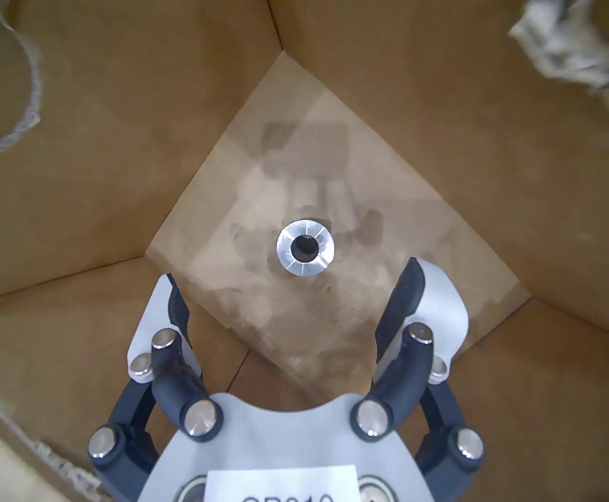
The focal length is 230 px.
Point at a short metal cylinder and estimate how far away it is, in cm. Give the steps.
Location: (305, 245)
Endpoints: (276, 247), (334, 247)
Apparent size = 334 − 276 = 58 px
Physical size ≈ 4.0 cm
Distance from the camera = focal length × physical size ÷ apparent size = 230 × 4.0 ÷ 58 = 15.9 cm
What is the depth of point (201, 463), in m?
0.056
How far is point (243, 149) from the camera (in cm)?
20.3
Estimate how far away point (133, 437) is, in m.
0.066
